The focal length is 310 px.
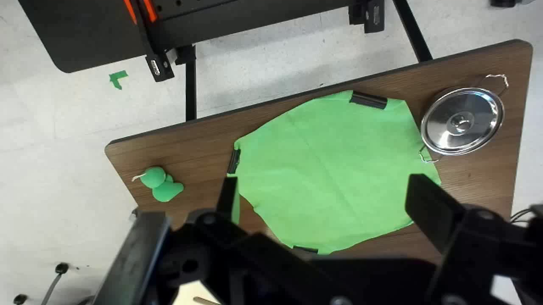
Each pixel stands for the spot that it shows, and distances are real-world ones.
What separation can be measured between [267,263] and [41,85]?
1.457 metres

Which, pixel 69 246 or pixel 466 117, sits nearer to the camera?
pixel 466 117

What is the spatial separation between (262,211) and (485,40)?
0.971 metres

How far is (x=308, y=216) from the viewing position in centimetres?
55.0

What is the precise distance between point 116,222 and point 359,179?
4.765 ft

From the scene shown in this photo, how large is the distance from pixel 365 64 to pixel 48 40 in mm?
921

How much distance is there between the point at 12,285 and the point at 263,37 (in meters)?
2.159

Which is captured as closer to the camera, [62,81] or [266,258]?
[266,258]

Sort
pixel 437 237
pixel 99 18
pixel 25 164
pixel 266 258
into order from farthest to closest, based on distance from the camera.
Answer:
pixel 25 164 → pixel 99 18 → pixel 437 237 → pixel 266 258

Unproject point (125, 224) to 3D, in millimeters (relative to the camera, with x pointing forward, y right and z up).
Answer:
(1578, -741, -359)

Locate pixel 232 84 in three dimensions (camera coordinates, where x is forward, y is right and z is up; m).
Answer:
(1.147, -0.147, 0.254)

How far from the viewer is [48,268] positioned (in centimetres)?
181.3

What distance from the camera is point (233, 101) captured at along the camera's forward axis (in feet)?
3.868

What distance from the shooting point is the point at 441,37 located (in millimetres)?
1021

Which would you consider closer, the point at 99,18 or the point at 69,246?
the point at 99,18

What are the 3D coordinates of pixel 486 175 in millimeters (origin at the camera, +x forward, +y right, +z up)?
(487, 335, -34)

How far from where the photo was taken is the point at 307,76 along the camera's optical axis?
1113 millimetres

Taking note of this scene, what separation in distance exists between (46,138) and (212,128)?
47.93 inches

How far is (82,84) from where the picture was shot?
1.190 meters

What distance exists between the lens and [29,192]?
1505mm

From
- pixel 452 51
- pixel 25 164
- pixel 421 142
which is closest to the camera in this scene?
pixel 421 142

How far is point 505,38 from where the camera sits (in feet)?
3.301

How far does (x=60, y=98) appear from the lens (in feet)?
4.014
